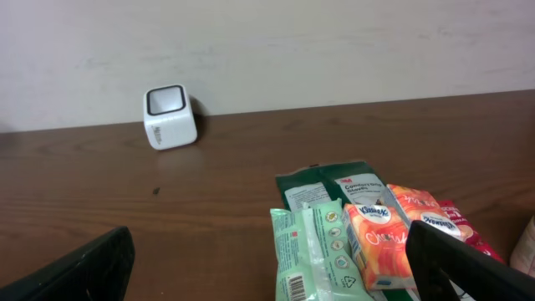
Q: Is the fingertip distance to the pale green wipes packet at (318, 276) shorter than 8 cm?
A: No
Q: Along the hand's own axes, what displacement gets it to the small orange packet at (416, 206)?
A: Right: 15.4 cm; down: 9.6 cm; forward: 15.6 cm
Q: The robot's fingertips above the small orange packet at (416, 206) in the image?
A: No
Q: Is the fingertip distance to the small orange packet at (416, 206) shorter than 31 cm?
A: Yes
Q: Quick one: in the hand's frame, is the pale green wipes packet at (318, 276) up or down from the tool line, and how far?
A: Down: 12.5 cm
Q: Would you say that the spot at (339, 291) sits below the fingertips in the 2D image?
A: Yes
